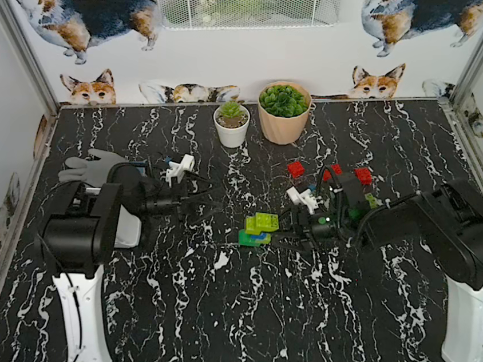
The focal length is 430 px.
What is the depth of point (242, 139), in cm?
113.5
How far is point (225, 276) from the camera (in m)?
0.92
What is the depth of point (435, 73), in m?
1.23
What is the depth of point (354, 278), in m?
0.91
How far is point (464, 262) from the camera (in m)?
0.54
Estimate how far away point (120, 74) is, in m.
1.23
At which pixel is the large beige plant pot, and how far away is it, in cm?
(284, 107), 107.1 cm
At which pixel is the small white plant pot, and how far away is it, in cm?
(232, 120), 109.9 cm
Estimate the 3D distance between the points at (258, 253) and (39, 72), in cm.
75.9
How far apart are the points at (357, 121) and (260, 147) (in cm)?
29.6
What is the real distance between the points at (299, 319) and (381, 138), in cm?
54.7
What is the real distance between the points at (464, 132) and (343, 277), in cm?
61.7
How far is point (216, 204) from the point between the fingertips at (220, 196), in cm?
4.9
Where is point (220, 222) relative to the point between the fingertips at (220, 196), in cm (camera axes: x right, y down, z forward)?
-0.5, 7.2, 9.0
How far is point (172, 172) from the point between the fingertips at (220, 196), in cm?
11.8
